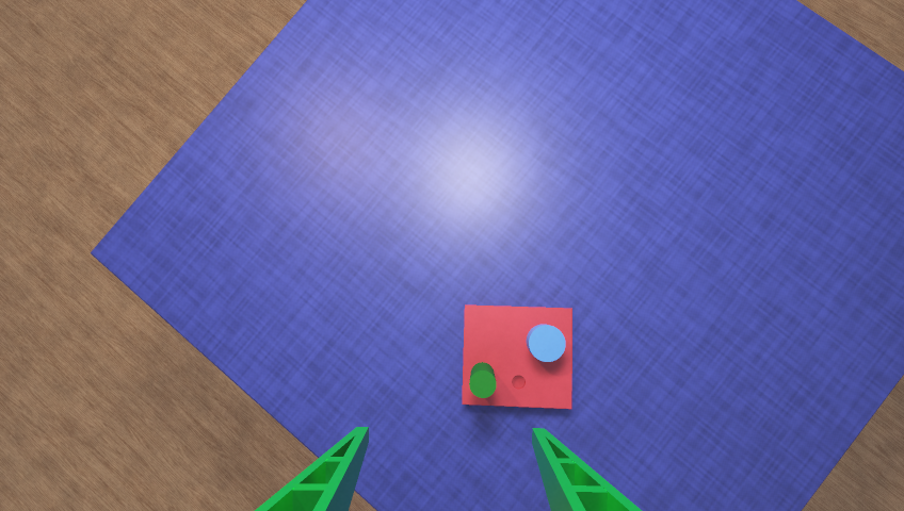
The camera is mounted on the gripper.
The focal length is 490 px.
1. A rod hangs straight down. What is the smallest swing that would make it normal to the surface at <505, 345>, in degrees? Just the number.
0
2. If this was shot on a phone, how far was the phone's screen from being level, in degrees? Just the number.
7
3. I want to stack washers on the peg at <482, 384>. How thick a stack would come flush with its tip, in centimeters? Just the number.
6
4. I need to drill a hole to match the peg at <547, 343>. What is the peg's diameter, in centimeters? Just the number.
3
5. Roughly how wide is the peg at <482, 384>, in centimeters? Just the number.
2
